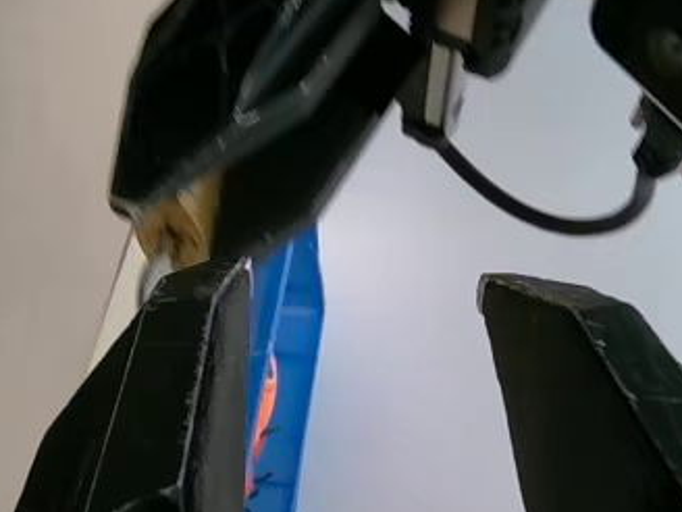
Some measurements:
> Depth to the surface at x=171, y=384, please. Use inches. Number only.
2.7
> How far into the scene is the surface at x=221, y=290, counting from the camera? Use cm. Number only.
8.9
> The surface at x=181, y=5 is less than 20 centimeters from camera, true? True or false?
True
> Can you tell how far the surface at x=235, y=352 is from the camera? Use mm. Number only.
87
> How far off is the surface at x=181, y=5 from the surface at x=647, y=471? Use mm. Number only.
76
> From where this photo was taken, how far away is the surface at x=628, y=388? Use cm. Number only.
7.0
